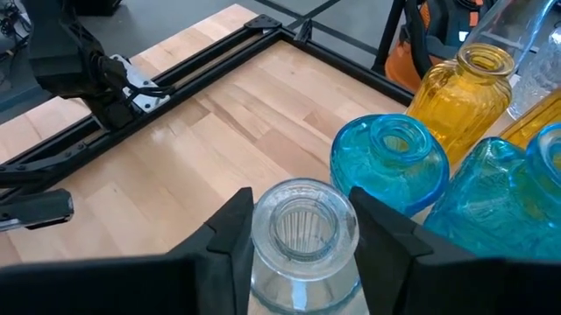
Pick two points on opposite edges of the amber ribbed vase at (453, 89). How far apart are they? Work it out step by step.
Real size ≈ 6.0 cm
Opposite edges: (430, 69), (494, 123)
Size in the image = √((494 - 430)² + (123 - 69)²) = 84 px
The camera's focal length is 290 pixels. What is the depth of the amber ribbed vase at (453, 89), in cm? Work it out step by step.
Distance from the camera = focal length · real size / size in the image = 290 · 6.0 / 84 = 20.7 cm
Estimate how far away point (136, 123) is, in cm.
47.6
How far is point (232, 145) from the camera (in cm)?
45.9
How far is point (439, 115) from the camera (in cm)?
21.2
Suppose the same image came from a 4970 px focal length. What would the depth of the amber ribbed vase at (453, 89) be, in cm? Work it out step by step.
Distance from the camera = focal length · real size / size in the image = 4970 · 6.0 / 84 = 355.0 cm
